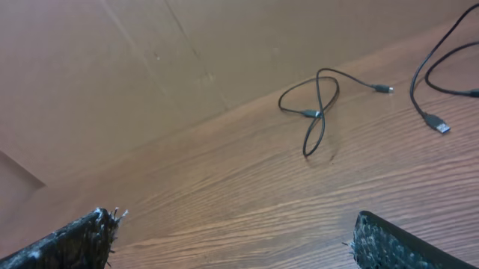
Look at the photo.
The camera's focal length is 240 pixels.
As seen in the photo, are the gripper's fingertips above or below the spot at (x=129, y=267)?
Above.

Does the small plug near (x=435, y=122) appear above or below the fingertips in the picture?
Above.

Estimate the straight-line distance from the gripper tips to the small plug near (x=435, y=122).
41.0 centimeters.

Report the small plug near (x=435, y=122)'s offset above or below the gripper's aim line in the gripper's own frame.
6.7 centimeters down.

